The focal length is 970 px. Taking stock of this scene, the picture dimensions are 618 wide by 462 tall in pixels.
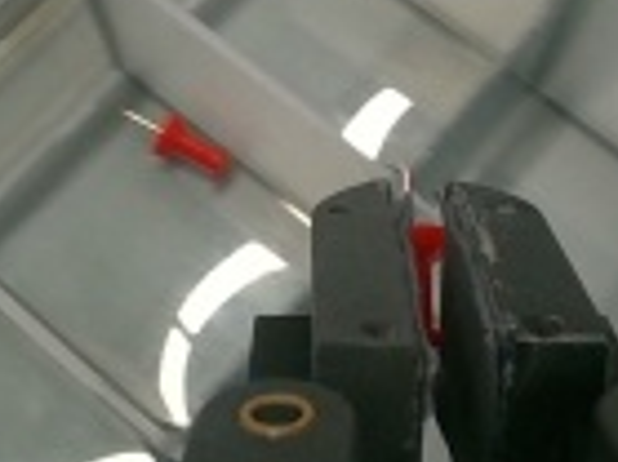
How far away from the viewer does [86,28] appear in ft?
0.63

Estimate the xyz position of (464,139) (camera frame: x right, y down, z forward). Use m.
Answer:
(0.030, -0.017, 0.183)

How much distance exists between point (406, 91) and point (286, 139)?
43 mm

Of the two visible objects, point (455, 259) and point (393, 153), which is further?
point (393, 153)

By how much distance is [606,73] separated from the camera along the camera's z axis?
16.9cm

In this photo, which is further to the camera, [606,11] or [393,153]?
[393,153]

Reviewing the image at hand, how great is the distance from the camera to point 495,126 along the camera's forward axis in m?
0.19

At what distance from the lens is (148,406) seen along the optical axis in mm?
170

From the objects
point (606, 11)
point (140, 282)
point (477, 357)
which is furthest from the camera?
point (140, 282)

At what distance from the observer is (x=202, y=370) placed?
17.2cm

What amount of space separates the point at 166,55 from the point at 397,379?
0.10m

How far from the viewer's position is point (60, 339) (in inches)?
6.68

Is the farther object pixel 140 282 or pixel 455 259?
pixel 140 282

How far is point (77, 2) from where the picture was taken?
19.3 cm

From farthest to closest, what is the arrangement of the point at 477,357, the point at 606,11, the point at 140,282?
the point at 140,282 > the point at 606,11 > the point at 477,357

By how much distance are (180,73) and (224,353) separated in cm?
5.0

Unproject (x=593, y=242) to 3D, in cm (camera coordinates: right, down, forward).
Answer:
(5.3, 0.2, 18.0)

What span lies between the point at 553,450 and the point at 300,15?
5.21 inches

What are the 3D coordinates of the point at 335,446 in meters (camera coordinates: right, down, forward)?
(0.002, 0.015, 0.068)

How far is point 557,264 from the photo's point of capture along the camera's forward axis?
88 mm

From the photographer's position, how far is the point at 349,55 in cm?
19.2

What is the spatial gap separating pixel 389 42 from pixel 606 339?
12.4 centimetres

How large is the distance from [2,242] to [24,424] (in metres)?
0.03
